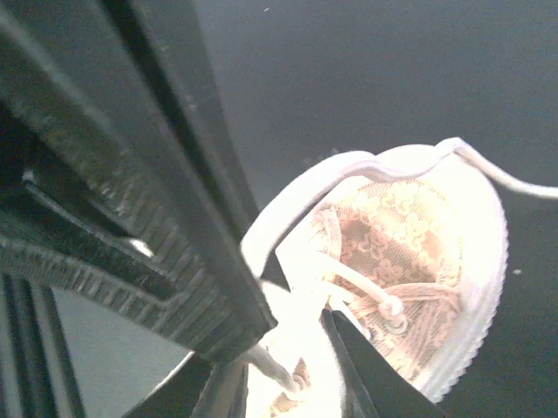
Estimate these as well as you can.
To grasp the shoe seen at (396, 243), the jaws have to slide right.
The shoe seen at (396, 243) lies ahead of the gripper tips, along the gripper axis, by 7cm.
